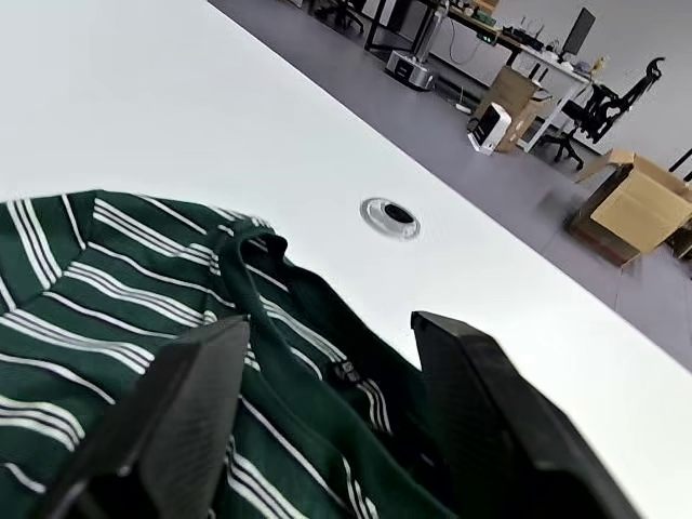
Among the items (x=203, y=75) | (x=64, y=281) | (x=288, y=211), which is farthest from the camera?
(x=203, y=75)

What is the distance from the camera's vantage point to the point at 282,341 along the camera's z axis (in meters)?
0.166

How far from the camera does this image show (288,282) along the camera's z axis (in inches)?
7.80

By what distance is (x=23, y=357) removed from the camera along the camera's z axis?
13.2 cm

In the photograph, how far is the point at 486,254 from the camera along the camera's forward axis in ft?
1.022

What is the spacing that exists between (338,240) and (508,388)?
0.664 feet

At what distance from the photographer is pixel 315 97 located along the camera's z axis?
40.0 centimetres

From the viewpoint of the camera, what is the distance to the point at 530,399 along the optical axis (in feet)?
0.198

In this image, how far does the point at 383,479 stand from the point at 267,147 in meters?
0.278

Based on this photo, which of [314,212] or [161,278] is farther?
[314,212]

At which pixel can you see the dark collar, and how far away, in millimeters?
(313, 357), 177 millimeters

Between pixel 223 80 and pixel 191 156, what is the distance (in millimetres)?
154

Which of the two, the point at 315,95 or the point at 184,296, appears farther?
the point at 315,95

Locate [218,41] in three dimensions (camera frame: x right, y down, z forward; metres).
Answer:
(-0.162, -0.312, 0.425)

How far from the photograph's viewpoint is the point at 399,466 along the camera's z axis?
14.3 cm

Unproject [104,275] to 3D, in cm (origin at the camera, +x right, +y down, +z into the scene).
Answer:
(-12.0, -0.3, 16.4)

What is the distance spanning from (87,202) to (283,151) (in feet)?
0.565

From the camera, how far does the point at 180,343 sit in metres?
0.075
